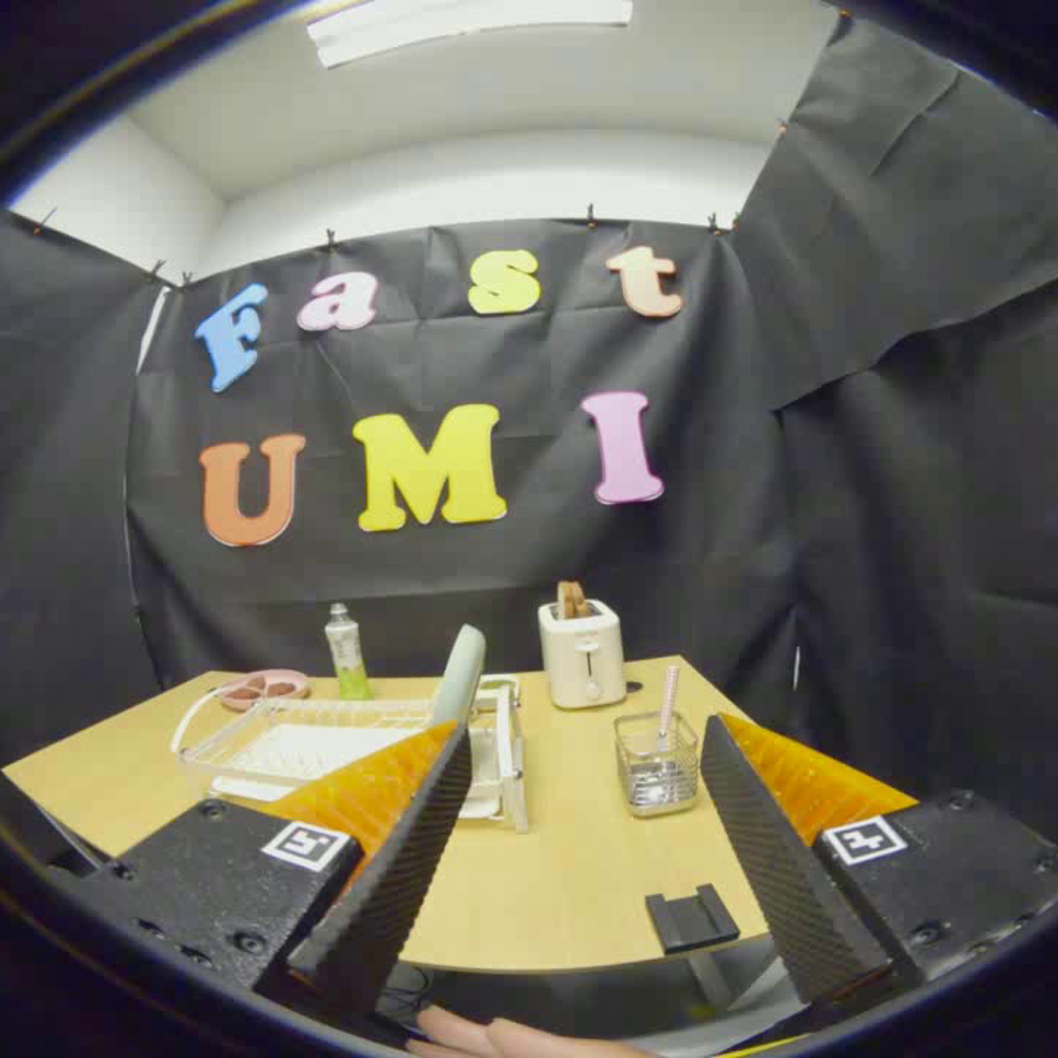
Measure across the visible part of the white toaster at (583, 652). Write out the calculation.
Physical size: about 12.9 cm
Edges: (542, 657), (621, 649)
Size in pixels = sqrt((621 - 542)^2 + (657 - 649)^2) = 79 px
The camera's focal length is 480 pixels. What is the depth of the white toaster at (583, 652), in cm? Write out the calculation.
Distance from the camera = focal length * physical size / size in pixels = 480 * 12.9 / 79 = 78.4 cm
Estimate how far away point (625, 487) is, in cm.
113.0
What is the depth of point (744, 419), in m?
1.161
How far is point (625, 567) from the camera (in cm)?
112.8
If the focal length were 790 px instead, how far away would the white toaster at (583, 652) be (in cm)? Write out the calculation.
Distance from the camera = focal length * physical size / size in pixels = 790 * 12.9 / 79 = 129.0 cm
